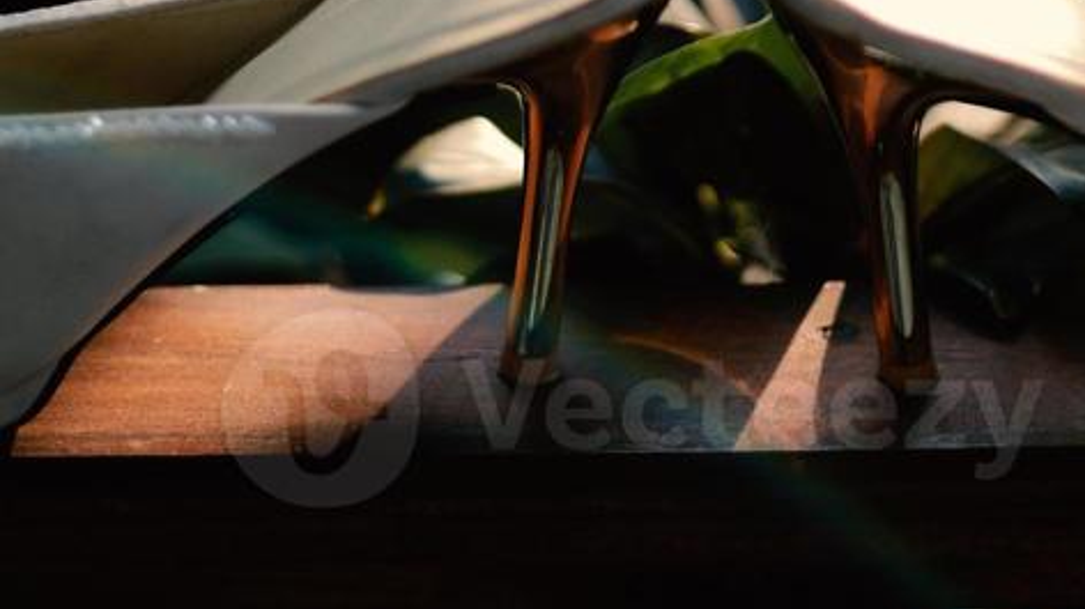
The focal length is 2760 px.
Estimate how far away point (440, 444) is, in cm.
53.8
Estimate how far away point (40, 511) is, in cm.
53.0
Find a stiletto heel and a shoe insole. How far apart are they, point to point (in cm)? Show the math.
Stiletto heel: pixel (557, 187), depth ≈ 54.8 cm
Shoe insole: pixel (962, 8), depth ≈ 52.9 cm
Difference across the image ≈ 8.7 cm
Depth difference = 54.8 - 52.9 = 1.9 cm
Straight-line distance = √(difference across the image² + depth difference²) = √(8.7² + 1.9²) = 8.9 cm
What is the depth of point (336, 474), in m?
0.533
